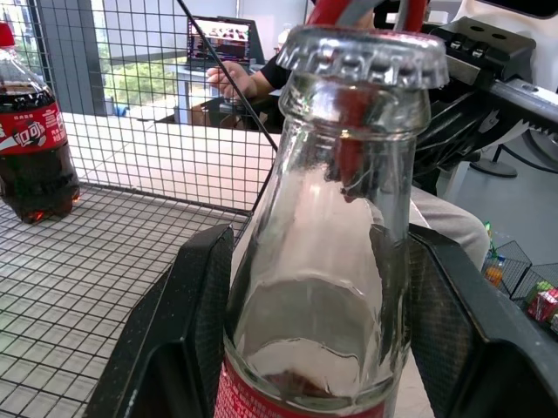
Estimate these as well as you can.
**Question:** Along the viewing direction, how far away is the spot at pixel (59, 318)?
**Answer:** 8.7 inches

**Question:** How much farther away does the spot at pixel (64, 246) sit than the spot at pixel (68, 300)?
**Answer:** 2.1 inches

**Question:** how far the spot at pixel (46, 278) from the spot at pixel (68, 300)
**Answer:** 1.3 inches

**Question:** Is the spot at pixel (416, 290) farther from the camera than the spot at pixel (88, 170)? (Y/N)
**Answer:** N

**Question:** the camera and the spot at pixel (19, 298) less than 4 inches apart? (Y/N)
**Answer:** N

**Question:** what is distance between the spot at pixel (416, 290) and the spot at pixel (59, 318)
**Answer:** 9.1 inches

